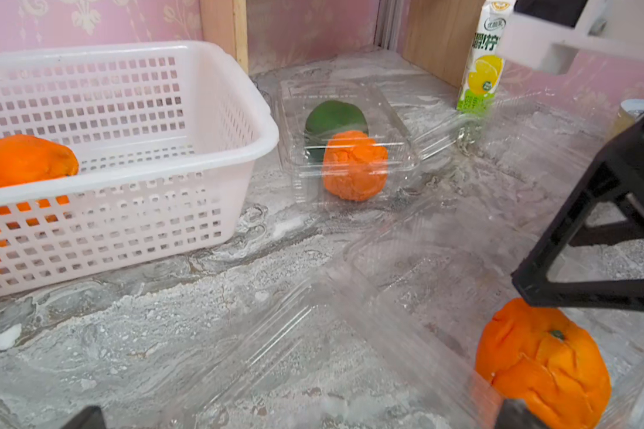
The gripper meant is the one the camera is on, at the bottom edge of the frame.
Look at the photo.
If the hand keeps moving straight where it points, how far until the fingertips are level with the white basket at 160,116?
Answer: ~15.7 inches
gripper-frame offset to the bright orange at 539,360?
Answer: 4.8 inches to the right, then 2.9 inches down, then 3.3 inches forward
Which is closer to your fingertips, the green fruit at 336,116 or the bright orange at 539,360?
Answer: The bright orange
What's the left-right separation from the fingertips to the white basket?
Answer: 6.6 inches to the left
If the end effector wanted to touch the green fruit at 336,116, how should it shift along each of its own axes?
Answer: 1.4 inches to the right, then 1.4 inches down, then 14.3 inches forward
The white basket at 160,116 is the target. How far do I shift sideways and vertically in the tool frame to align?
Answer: 6.6 inches to the left, then 1.8 inches down
